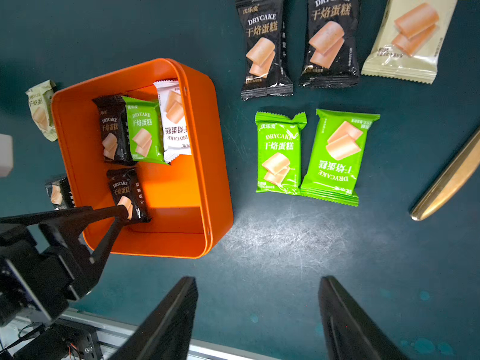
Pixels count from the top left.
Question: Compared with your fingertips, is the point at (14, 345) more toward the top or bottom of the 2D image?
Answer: Bottom

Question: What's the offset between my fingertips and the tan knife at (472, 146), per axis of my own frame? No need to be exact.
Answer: Right 7 inches, up 1 inch, forward 4 inches

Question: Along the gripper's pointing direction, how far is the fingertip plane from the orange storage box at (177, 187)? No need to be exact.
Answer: Approx. 7 inches

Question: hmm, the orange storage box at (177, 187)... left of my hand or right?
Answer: Left

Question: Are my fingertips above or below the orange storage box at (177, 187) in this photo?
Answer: Below

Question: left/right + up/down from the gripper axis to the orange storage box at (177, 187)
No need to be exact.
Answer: Left 4 inches, down 2 inches

